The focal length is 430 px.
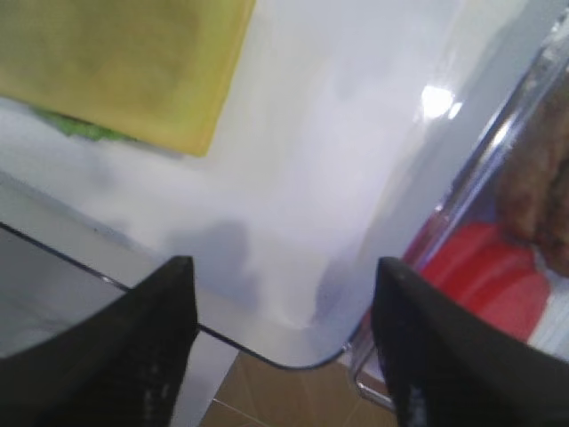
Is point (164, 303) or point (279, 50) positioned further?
point (279, 50)

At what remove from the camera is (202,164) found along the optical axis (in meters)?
0.219

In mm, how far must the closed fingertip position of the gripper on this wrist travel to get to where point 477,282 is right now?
99

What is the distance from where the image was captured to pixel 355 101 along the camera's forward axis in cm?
21.6

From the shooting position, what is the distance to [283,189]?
0.222m

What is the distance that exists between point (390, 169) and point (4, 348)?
22.2cm

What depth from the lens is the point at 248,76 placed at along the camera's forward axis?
0.213 metres

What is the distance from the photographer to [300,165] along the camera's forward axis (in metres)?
0.221

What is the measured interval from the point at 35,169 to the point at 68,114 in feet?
0.204

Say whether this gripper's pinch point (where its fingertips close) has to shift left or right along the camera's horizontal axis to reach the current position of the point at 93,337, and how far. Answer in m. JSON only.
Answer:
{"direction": "left", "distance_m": 0.033}

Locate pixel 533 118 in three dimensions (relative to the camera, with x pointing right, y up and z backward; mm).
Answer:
(94, 31, -167)

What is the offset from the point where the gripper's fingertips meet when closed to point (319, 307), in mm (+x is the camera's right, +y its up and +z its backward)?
(18, -32, -110)

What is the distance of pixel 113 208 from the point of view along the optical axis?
0.727ft

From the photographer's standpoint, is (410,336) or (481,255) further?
(481,255)

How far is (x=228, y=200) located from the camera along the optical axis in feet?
0.730

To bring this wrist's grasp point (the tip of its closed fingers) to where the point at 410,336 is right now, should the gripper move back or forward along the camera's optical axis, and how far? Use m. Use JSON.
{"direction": "back", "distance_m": 0.029}

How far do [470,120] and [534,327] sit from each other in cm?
11.5

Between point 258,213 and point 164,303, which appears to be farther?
point 258,213

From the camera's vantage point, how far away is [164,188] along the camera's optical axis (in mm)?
221

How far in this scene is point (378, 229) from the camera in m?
0.226

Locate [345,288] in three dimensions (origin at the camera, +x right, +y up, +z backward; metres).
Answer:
(0.031, -0.047, -0.231)

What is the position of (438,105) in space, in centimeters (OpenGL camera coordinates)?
(7.6, 4.7, -21.7)

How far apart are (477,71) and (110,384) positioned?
0.212 m

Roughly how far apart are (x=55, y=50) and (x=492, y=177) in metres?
0.180

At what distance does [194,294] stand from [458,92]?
167 mm

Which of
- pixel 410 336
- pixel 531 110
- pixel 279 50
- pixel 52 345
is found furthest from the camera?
pixel 279 50

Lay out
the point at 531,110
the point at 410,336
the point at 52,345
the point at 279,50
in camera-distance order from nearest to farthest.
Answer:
the point at 52,345 → the point at 410,336 → the point at 531,110 → the point at 279,50
